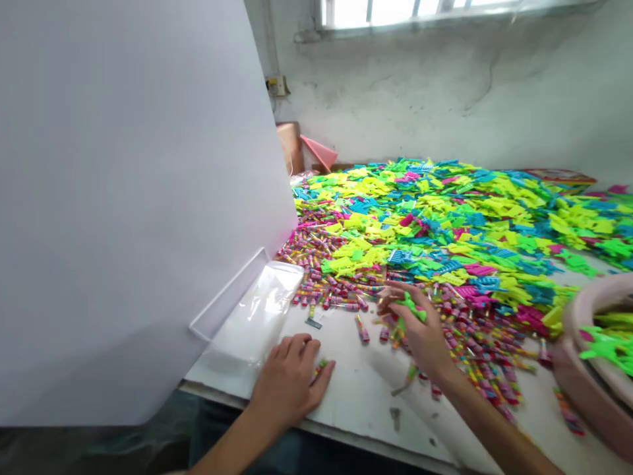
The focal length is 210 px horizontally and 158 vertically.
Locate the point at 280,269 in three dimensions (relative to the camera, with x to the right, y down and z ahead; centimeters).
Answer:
(-8.4, 10.1, 49.3)

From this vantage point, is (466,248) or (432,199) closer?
(466,248)

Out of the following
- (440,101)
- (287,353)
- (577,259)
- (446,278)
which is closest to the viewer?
(287,353)

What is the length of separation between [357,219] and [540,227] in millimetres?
550

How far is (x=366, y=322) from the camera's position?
0.397 metres

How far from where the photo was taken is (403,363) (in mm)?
337

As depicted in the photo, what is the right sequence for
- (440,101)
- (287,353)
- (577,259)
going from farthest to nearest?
1. (440,101)
2. (577,259)
3. (287,353)

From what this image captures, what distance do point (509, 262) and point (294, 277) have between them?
526 mm

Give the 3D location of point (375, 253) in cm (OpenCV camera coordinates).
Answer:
(15.0, 5.5, 52.2)

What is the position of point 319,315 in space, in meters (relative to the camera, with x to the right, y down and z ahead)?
(0.007, 0.209, 0.422)

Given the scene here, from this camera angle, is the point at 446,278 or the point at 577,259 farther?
the point at 577,259

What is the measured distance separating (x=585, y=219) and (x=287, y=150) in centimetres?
103.8

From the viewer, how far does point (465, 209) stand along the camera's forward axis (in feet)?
2.213

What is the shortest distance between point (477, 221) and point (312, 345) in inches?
26.37

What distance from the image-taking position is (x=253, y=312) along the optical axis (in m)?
0.401

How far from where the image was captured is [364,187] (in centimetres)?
83.4

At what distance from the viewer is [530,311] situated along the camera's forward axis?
0.389 metres

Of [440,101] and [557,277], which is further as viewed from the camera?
[440,101]

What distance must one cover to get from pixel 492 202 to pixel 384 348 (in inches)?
26.15

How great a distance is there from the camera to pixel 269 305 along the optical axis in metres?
0.415

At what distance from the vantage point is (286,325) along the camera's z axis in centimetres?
39.9

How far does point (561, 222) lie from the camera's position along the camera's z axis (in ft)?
1.964

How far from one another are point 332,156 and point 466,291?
2.958 feet
